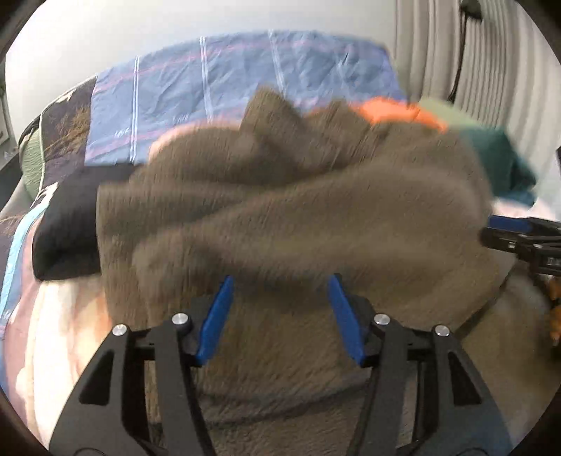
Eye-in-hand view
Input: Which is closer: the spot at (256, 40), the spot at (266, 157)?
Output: The spot at (266, 157) sits closer.
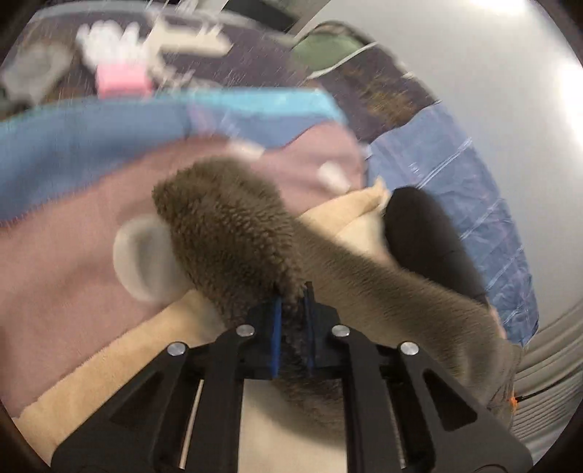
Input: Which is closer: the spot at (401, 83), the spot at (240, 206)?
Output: The spot at (240, 206) sits closer.
